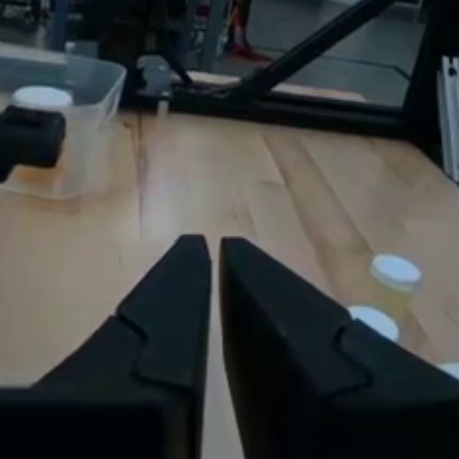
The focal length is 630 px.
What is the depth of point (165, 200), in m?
0.542
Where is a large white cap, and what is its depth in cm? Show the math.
Pixel: (397, 272)
Endpoints: (374, 262), (418, 283)
Apparent size = sqrt((418 - 374)**2 + (283 - 262)**2) = 49 px
Actual size ~ 2.6 cm
Depth = focal length * actual size / apparent size = 630 * 2.6 / 49 = 33.4 cm
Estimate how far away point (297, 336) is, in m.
0.070
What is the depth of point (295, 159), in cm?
67.5
